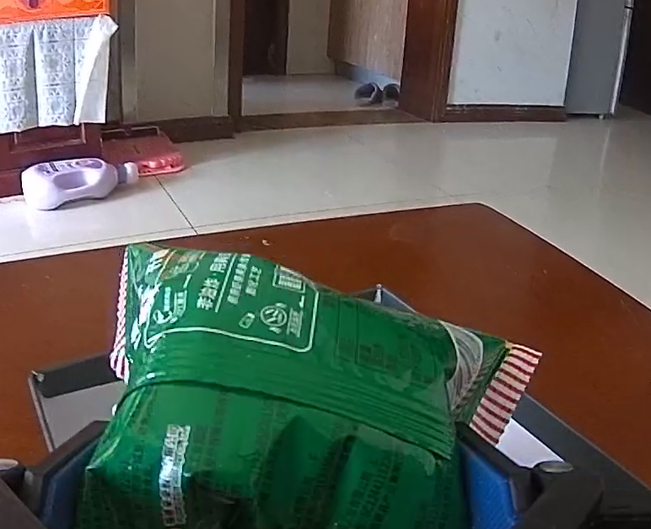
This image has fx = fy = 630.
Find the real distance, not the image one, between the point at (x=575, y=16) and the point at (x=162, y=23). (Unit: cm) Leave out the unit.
211.5

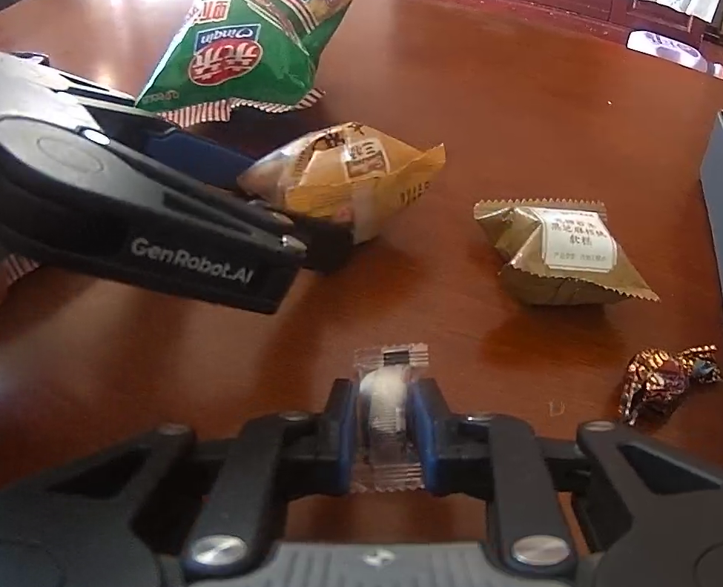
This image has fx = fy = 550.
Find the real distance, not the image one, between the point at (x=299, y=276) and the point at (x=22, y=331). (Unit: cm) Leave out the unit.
12.1

